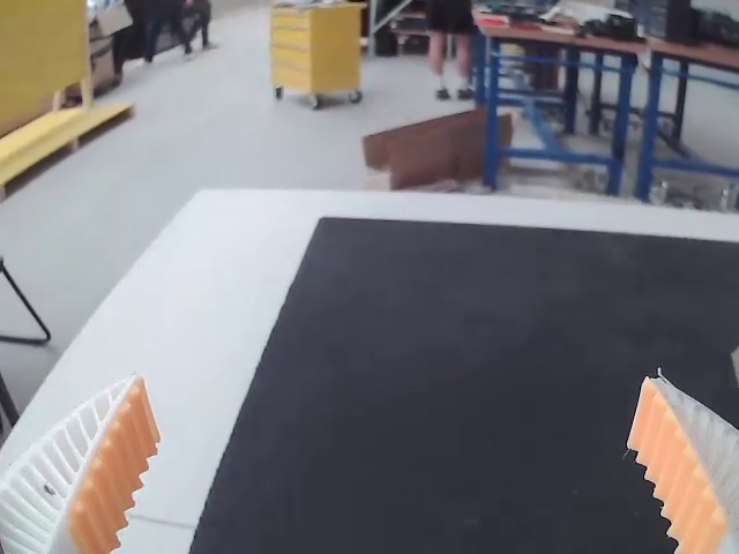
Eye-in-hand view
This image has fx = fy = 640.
the mat at (484, 368) vs pixel (67, 34) farther ... Pixel (67, 34).
nearest pick (pixel (677, 114), pixel (381, 98)) ... Pixel (677, 114).
range pixel (198, 134) to the mat at (484, 368) ... 12.9 feet.
farther item, pixel (134, 50) vs pixel (62, 30) ... Pixel (134, 50).
pixel (198, 134) range from camera ... 13.6 feet.
pixel (62, 30) / pixel (677, 114) distance ... 16.3 feet.
camera range to pixel (458, 472) ... 1.7 feet.
